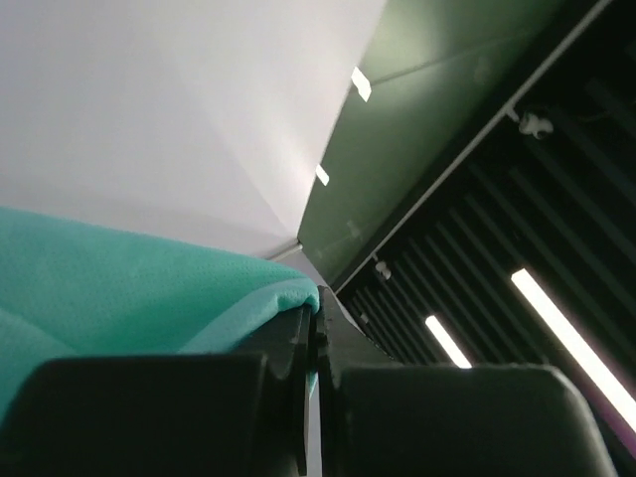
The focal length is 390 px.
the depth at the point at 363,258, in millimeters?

Estimated at 3615 millimeters.

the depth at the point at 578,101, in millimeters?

Estimated at 2115 millimeters.

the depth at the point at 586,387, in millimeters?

Estimated at 2549 millimeters.

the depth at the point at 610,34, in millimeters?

Estimated at 1938 millimeters.

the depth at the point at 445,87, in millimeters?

Estimated at 2246 millimeters.

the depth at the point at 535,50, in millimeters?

Estimated at 2191 millimeters.

